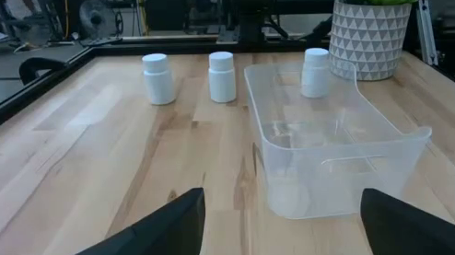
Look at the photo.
If you widened the canvas to add room next to the bottle at (221, 71) on the side away from the potted plant, which edge would you extend, right or left?
Answer: left
From the camera's view, which of the two is not the rightmost: the bottle at (221, 71) or the potted plant?
Answer: the bottle
